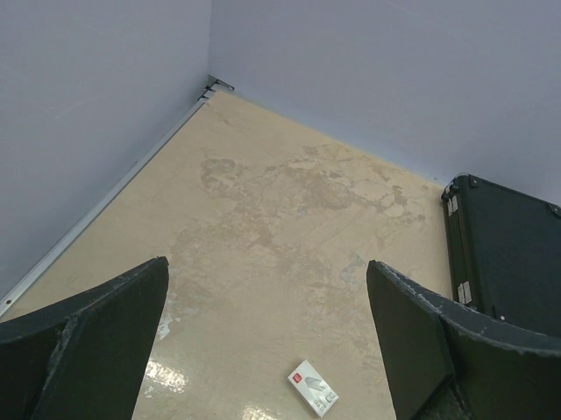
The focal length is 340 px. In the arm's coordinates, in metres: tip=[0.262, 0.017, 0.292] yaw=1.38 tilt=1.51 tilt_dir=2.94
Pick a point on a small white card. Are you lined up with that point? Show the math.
Small white card: at (308, 382)
Going straight down, the gripper lands at: (218, 394)
Offset right in the image ≈ 0.096 m
Offset up in the image ≈ 0.013 m
Image right, in the arm's axes = (cos(yaw), sin(yaw)) = (cos(1.38), sin(1.38)) = (0.190, 0.982)
Image up, in the arm's axes = (-sin(yaw), cos(yaw)) = (-0.982, 0.190)
Move = offset right × image right + offset up × image up = 0.096 × (0.190, 0.982) + 0.013 × (-0.982, 0.190) = (0.005, 0.097) m
Goal = tip + move = (0.262, 0.017) + (0.005, 0.097) = (0.267, 0.114) m
Distance to move = √(0.005² + 0.097²) = 0.097 m
Lined up (within 0.02 m)? 0.097 ≥ 0.02, so no
